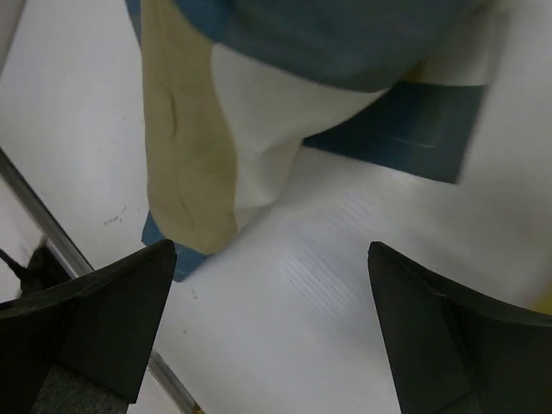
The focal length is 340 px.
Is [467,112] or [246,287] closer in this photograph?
[467,112]

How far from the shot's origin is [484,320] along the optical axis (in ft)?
0.215

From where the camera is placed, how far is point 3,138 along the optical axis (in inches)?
16.74

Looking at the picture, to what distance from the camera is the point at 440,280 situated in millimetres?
98

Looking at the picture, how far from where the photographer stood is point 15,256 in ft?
1.381

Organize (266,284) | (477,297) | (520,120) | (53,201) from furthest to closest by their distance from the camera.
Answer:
1. (53,201)
2. (266,284)
3. (520,120)
4. (477,297)

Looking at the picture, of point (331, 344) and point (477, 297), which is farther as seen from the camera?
point (331, 344)

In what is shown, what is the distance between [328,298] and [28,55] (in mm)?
433

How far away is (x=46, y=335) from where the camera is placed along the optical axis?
7.0 cm

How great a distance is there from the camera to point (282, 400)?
0.906 feet

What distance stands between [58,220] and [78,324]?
1.229 feet

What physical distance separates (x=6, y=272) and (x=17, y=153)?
157mm

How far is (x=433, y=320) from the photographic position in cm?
8.4

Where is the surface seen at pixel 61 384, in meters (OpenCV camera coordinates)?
(-0.049, 0.040, 0.075)

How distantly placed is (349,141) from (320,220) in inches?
2.37

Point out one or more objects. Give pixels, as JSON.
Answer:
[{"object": "pillowcase", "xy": [216, 129]}]

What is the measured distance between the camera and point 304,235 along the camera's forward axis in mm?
257

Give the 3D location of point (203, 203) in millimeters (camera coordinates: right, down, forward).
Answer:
(-52, -1, 217)
